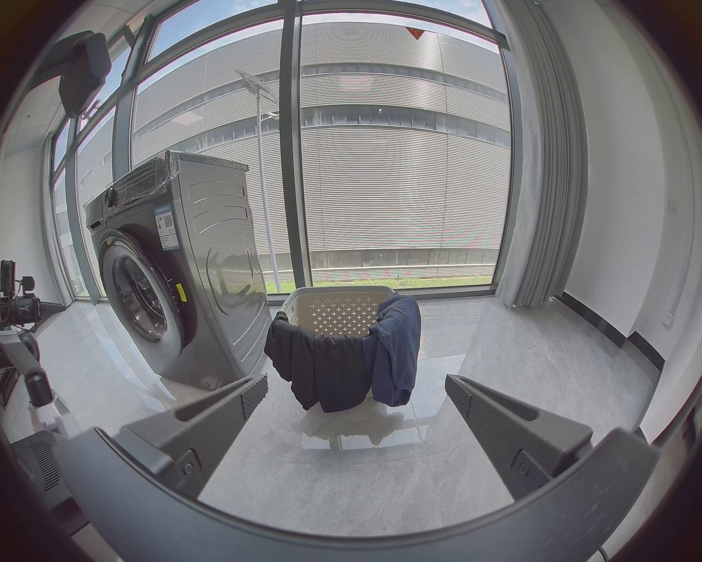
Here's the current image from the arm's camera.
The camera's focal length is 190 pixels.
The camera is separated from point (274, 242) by 1146 mm.
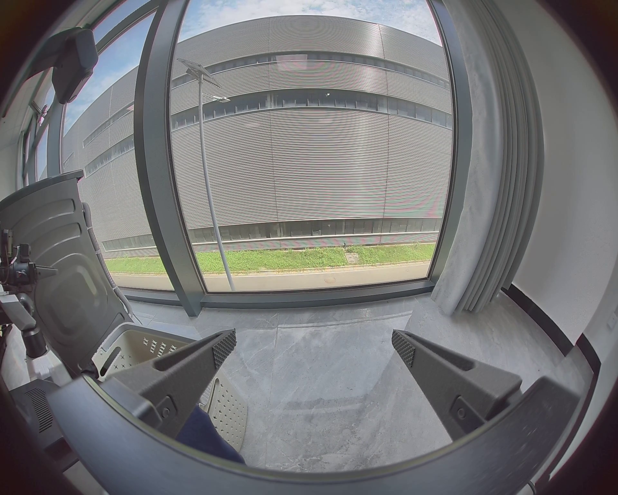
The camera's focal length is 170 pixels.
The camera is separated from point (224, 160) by 639 mm.
